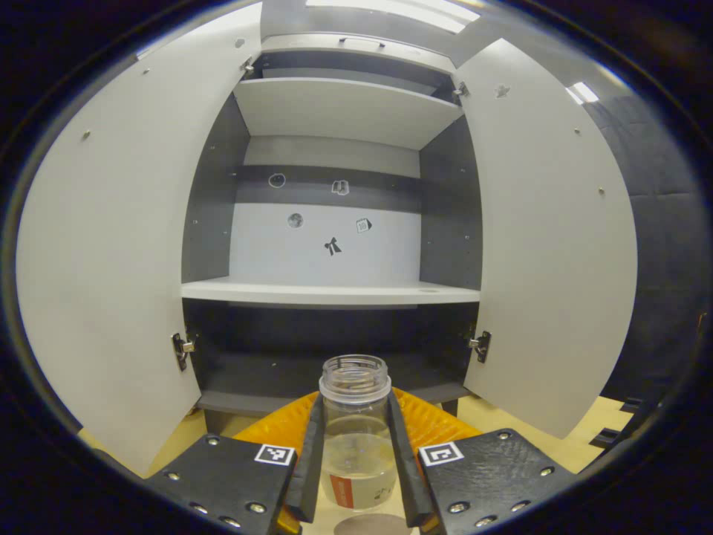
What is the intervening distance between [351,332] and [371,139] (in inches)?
23.24

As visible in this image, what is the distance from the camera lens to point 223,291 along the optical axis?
27.0 cm

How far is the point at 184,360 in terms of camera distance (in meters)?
0.238

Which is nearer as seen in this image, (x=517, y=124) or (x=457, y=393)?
(x=517, y=124)

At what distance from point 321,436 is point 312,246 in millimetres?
508

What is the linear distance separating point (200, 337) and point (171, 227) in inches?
8.26

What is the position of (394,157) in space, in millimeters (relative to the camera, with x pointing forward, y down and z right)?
(608, -360, 110)

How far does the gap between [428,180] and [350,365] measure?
0.585m

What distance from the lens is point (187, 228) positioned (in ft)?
0.938

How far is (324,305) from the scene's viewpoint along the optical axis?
0.551 m

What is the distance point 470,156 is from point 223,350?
2.250 ft

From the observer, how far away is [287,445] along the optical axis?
7.7 cm

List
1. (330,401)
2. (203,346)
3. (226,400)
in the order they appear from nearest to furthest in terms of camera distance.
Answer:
(330,401) → (226,400) → (203,346)

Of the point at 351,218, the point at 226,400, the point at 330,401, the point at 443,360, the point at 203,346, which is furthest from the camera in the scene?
the point at 351,218

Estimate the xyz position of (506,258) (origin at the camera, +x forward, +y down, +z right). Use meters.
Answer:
(0.304, -0.015, 0.223)

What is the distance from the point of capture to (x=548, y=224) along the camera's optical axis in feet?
0.736

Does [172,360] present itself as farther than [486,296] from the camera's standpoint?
No

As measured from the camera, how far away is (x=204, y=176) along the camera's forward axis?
31.7cm

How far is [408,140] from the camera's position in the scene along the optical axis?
0.563 metres

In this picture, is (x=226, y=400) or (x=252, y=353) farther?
(x=252, y=353)

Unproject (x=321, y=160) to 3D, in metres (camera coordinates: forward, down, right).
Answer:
(0.561, -0.318, -0.092)

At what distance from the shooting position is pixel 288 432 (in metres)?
0.088

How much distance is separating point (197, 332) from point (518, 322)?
490 millimetres
